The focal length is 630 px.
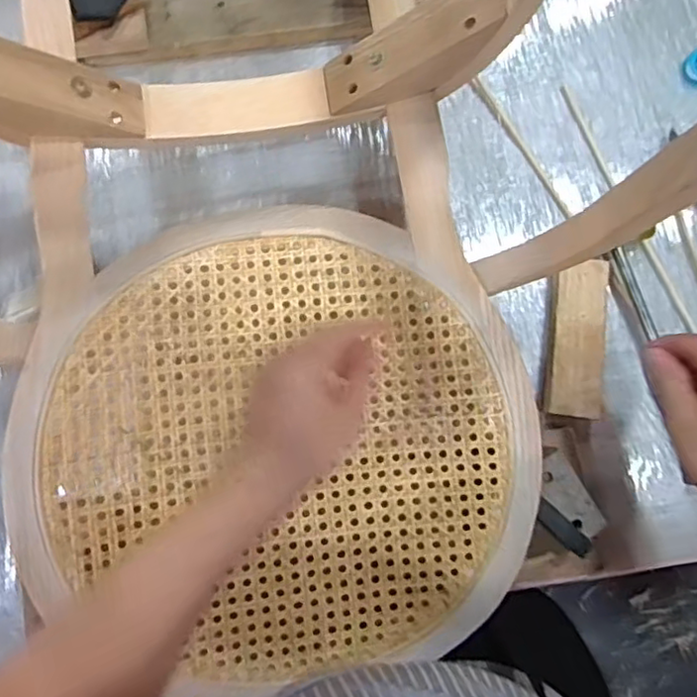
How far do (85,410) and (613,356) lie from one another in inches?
20.18

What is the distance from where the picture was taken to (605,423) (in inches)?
25.29

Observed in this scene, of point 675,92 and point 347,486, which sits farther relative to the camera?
point 675,92

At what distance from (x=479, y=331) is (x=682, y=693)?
118.0 cm

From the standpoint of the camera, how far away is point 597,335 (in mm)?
645

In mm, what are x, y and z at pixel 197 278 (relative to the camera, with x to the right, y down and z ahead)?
(-135, -64, 558)

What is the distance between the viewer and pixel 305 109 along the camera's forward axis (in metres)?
0.58

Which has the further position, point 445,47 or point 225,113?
point 225,113

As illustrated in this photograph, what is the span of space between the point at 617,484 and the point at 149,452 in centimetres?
45.5

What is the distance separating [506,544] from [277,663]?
0.23 metres

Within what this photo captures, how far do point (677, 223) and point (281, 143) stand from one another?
44.3 centimetres

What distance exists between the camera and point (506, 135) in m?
0.69

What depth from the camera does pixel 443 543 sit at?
0.58m

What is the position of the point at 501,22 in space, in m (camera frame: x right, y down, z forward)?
(0.120, -0.256, 0.472)

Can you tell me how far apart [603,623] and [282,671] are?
1.02 m

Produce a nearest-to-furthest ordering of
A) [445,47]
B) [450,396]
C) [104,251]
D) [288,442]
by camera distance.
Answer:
[288,442] < [445,47] < [450,396] < [104,251]

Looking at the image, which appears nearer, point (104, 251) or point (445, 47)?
point (445, 47)

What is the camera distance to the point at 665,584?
137.0 centimetres

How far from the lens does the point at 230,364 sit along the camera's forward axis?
1.837ft

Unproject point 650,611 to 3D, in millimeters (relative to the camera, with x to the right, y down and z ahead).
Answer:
(627, 539, 1368)

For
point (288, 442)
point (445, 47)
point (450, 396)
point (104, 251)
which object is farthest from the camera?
point (104, 251)

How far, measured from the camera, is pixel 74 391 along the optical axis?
20.72 inches

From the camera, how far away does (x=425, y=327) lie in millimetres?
566
